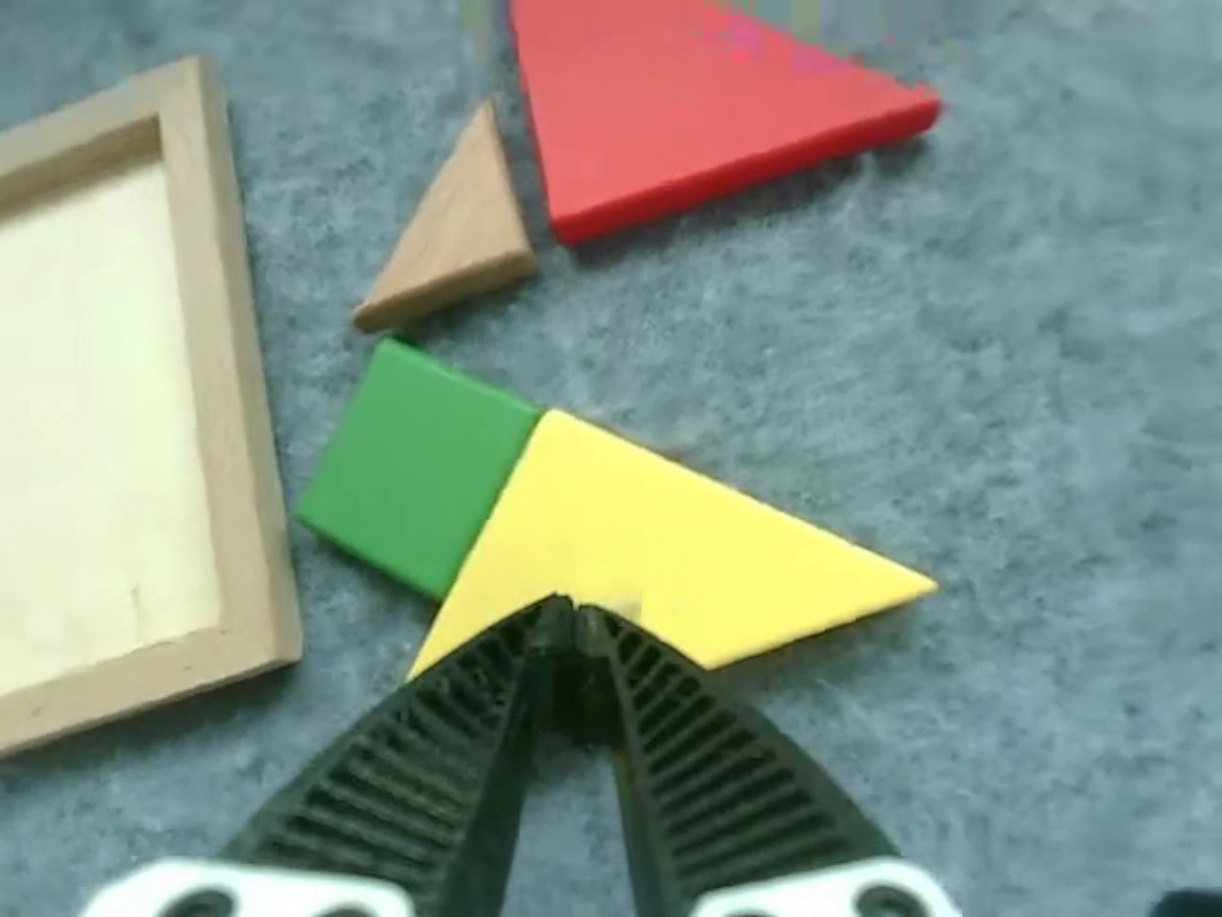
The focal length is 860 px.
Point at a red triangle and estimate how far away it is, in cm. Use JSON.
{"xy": [669, 104], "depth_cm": 15.1}
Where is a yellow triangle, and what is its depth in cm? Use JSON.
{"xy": [604, 524], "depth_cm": 13.7}
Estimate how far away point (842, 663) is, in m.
0.136
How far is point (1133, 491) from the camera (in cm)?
13.4
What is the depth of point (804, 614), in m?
0.129
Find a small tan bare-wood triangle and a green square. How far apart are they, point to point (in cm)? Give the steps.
Small tan bare-wood triangle: pixel (464, 247), depth ≈ 15.4 cm
Green square: pixel (422, 453), depth ≈ 14.7 cm
Difference in the image plane ≈ 3.7 cm
Depth difference = 15.4 - 14.7 = 0.7 cm
Total distance = sqrt(difference in the image plane^2 + depth difference^2) = sqrt(3.7^2 + 0.7^2) = 3.8 cm
